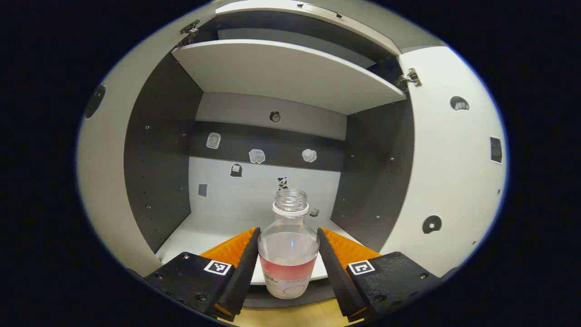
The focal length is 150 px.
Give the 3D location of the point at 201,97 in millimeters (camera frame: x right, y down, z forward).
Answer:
(-254, -220, 318)

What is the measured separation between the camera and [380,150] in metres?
0.296

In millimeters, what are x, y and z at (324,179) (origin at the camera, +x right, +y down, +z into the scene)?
(108, 50, 435)

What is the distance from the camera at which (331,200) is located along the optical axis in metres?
0.456

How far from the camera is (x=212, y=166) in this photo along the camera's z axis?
0.359 metres

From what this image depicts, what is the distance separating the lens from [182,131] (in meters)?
0.269

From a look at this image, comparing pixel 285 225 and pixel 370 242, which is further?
pixel 370 242

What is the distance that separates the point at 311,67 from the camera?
8.16 inches

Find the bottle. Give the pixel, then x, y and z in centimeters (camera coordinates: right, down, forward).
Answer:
(289, 248), at (0.0, 7.2, 9.4)

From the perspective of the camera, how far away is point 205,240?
257 mm

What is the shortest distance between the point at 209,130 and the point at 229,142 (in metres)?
0.073

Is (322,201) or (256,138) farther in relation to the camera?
(322,201)

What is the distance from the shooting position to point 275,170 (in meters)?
0.398

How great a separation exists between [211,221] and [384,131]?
539mm

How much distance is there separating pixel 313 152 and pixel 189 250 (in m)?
0.430

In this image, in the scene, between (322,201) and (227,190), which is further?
(322,201)

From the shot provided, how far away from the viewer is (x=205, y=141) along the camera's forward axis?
1.131 feet

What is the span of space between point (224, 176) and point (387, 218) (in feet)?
1.378
